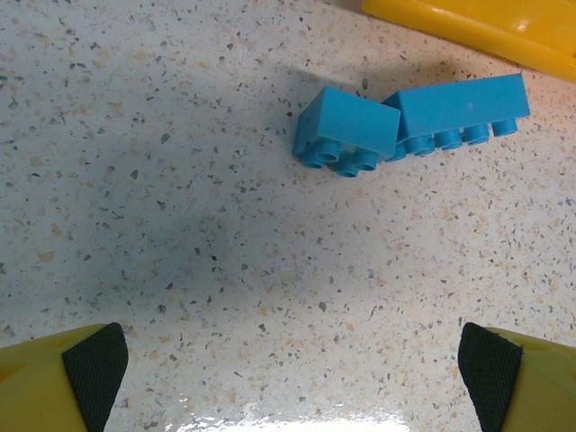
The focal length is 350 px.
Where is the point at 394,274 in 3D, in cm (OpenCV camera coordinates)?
(5.0, 2.7, 16.4)

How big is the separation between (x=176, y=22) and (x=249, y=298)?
119 millimetres

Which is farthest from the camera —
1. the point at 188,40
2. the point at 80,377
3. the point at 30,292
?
the point at 188,40

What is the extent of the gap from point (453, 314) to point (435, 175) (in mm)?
69

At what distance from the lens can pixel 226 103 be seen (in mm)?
148

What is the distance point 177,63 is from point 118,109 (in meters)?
0.03

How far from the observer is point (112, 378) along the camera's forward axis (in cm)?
8.7

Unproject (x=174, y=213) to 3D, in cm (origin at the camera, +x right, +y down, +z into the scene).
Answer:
(-4.6, -0.1, 14.0)

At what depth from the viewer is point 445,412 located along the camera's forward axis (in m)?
0.17

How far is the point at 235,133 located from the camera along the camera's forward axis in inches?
5.85

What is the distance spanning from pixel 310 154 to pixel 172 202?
5.8cm

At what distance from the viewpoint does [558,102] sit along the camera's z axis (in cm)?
19.8

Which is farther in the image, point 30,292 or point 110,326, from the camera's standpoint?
point 30,292

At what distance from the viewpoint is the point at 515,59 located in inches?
6.36

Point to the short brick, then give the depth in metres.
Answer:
(346,130), 0.127 metres

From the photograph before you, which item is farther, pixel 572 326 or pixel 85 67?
pixel 572 326

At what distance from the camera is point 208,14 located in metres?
0.15

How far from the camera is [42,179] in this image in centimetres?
12.8
